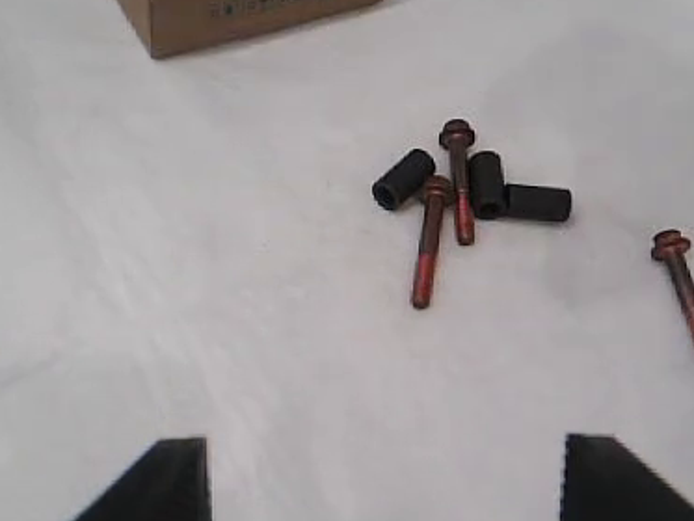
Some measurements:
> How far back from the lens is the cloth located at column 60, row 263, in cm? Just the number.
42.2
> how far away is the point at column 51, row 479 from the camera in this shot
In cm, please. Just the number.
36.7
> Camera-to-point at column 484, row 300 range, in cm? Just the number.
43.8
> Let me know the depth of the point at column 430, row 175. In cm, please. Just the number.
46.7
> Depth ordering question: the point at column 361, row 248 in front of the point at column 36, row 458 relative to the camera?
No
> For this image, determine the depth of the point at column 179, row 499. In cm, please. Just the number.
10.2
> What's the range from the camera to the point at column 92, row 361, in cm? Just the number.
39.7
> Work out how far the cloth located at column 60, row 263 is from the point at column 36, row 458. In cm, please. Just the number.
9.3
